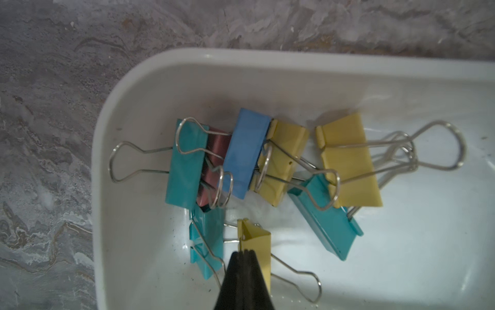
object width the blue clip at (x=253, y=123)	19 mm
